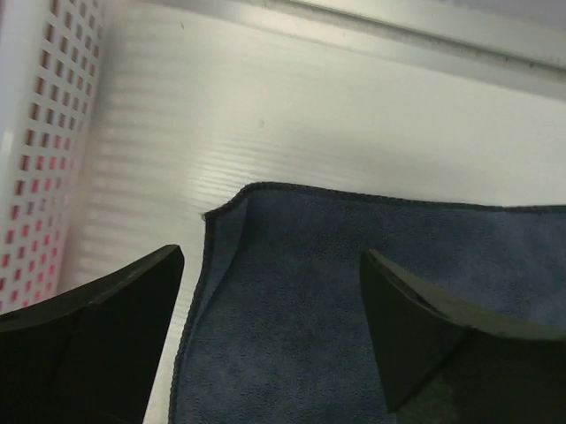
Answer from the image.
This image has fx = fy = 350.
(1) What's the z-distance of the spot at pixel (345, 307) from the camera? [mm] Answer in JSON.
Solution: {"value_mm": 218}
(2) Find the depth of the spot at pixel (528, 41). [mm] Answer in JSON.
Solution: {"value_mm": 204}
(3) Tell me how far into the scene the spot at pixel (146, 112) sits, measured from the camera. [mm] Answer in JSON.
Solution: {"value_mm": 215}
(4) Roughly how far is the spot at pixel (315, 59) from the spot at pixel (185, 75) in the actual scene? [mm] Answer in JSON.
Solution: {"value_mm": 80}
